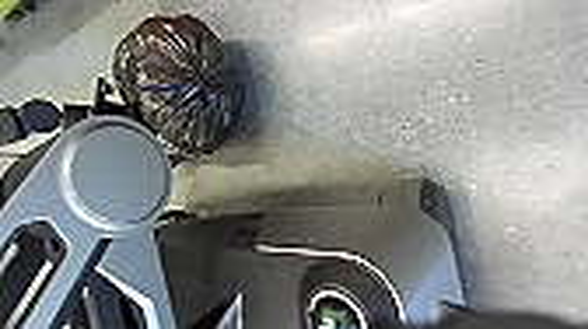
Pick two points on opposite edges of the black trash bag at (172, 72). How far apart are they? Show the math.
Real size ≈ 23.0 cm
Edges: (132, 32), (228, 128)
Size in pixels = √((228 - 132)² + (128 - 32)²) = 136 px
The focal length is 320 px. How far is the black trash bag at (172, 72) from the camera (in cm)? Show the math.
Distance from the camera = focal length · real size / size in pixels = 320 · 23.0 / 136 = 54.1 cm
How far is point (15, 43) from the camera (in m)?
1.315
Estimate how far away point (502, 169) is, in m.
0.422
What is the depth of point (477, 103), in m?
0.429
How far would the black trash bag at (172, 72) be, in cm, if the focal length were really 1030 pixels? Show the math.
Distance from the camera = focal length · real size / size in pixels = 1030 · 23.0 / 136 = 174.2 cm
